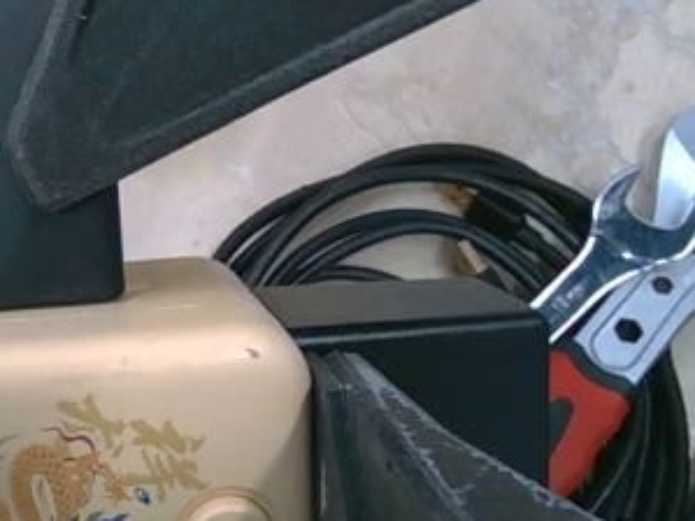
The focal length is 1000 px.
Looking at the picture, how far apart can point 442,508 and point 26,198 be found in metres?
0.072

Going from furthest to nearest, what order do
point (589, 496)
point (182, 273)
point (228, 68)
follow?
1. point (589, 496)
2. point (182, 273)
3. point (228, 68)

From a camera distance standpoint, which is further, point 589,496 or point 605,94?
point 605,94

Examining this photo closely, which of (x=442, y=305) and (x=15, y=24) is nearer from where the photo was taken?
(x=15, y=24)

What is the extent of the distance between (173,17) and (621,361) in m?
0.248

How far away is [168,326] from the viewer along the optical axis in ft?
0.425

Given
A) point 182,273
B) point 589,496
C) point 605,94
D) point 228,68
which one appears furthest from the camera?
point 605,94

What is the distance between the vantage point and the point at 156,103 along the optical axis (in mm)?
131

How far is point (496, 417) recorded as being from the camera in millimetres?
163

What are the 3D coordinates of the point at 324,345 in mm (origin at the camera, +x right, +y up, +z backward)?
(-4, -13, -155)

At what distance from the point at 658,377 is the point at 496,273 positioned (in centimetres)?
6.1

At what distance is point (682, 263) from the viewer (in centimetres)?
35.8

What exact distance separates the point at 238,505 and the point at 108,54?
0.061m

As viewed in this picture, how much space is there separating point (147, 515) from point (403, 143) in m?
0.272

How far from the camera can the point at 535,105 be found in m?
0.393

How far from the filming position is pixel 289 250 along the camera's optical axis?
36.0cm

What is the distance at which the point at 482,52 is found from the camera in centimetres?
39.9

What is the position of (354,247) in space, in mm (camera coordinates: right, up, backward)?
(1, 5, -358)

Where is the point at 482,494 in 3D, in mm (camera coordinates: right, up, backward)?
(12, -22, -101)

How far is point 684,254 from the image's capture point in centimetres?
35.5

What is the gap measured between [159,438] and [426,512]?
4.0cm

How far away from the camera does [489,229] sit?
36.8cm
